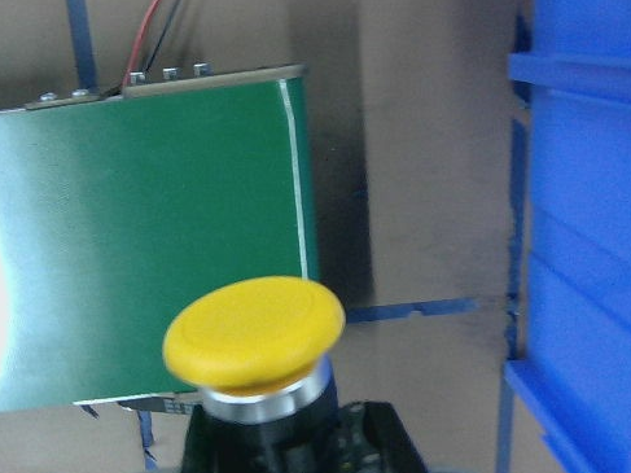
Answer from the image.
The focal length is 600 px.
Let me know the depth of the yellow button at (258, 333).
0.133 metres

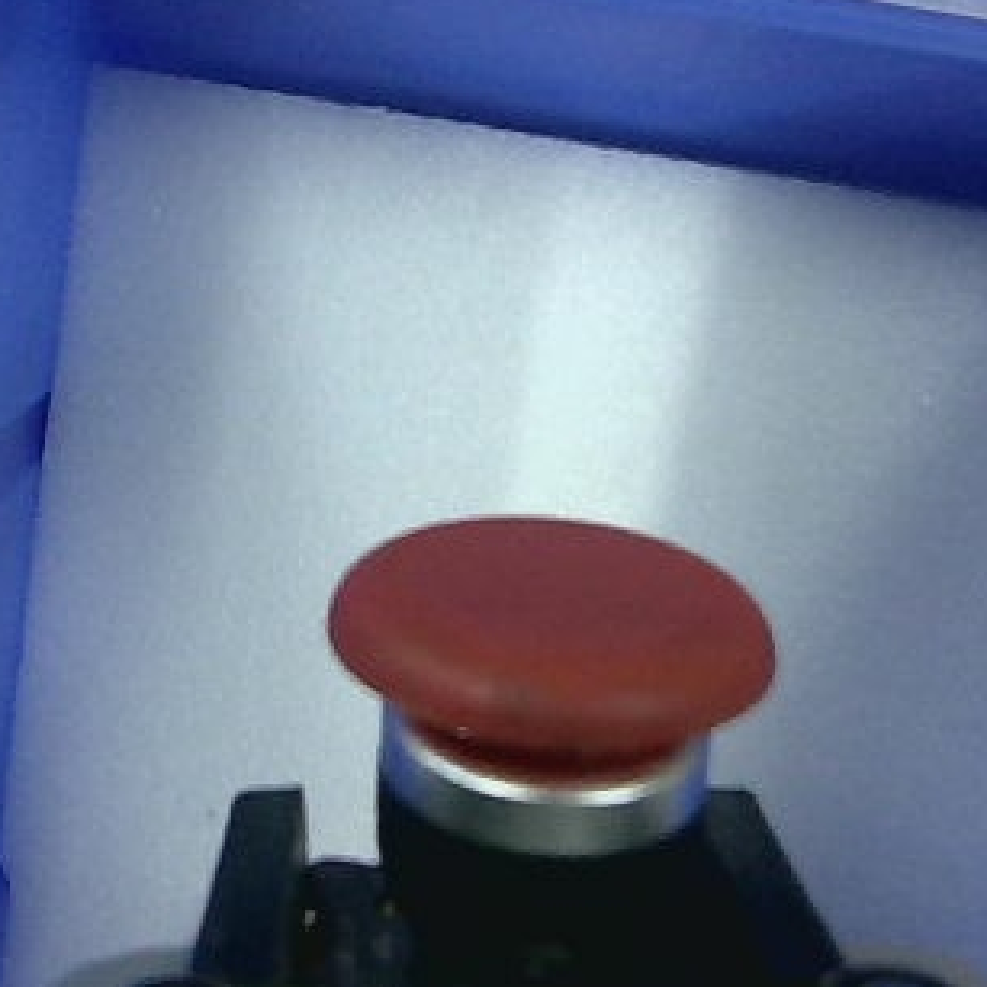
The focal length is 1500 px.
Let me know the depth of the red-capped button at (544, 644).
0.133 metres

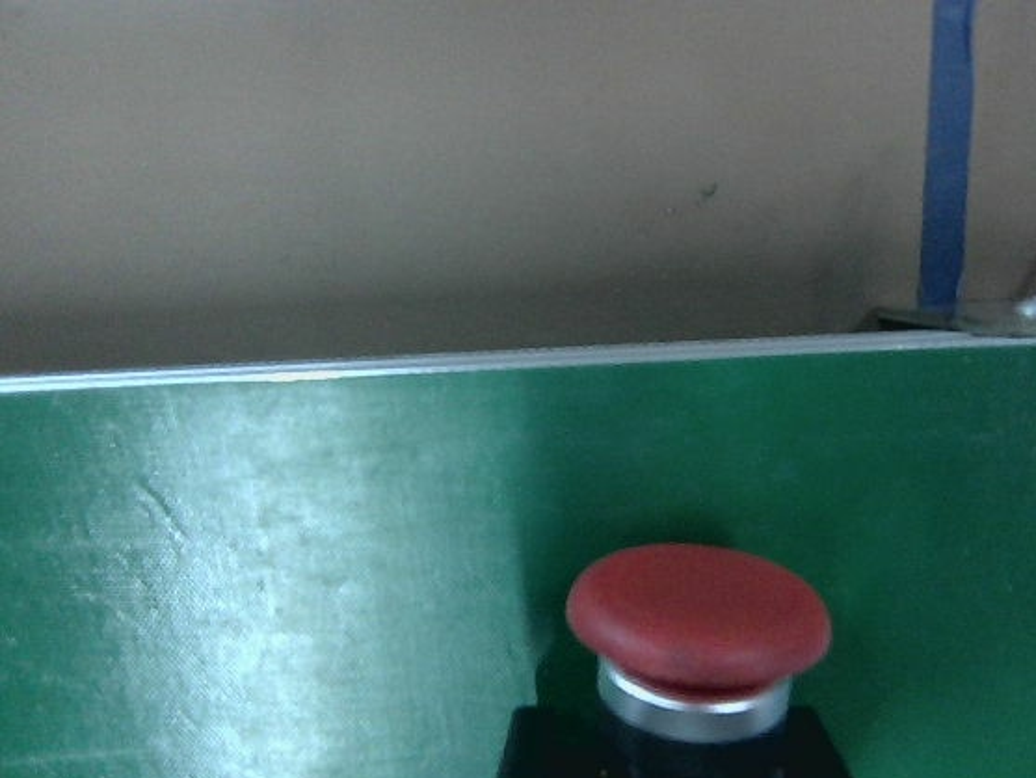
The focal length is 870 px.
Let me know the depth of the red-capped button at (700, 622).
0.129 metres

